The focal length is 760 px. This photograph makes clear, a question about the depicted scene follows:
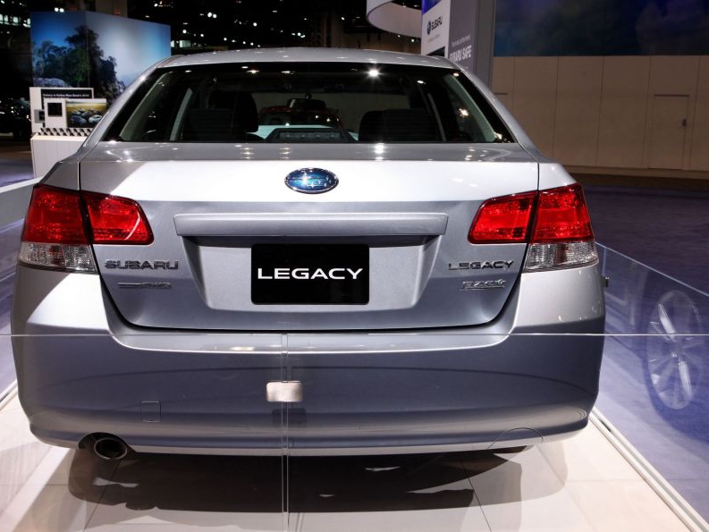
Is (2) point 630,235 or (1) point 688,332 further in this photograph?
(2) point 630,235

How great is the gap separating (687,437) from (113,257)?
1.91 metres

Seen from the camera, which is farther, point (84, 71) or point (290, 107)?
point (84, 71)

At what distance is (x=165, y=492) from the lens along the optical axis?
6.94 ft

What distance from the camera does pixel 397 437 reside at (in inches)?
67.7

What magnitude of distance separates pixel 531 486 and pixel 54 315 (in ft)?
4.66

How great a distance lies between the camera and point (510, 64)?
59.9 feet

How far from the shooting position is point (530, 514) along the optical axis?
6.82 ft

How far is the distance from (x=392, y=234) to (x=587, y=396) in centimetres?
63

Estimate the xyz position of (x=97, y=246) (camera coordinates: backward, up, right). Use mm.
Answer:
(-1706, 44, -579)

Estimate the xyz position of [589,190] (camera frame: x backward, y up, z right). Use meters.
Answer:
(-13.17, 1.30, 4.03)

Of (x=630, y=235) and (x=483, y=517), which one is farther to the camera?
(x=630, y=235)

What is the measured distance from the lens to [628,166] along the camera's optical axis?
18.2 m

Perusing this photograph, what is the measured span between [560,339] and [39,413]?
1209 millimetres

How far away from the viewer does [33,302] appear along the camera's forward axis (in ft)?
5.71

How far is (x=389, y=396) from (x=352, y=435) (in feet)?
0.41

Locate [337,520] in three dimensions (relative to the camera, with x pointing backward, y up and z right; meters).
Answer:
(-1.93, -0.64, -0.04)

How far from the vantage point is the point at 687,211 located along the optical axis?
10608 millimetres

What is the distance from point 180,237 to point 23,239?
1.38ft

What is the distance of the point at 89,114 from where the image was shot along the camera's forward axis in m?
13.2

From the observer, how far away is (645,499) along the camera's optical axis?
214 centimetres

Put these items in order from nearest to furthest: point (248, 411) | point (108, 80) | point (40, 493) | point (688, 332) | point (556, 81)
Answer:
point (248, 411), point (40, 493), point (688, 332), point (556, 81), point (108, 80)

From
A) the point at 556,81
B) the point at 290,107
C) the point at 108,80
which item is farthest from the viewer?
the point at 108,80
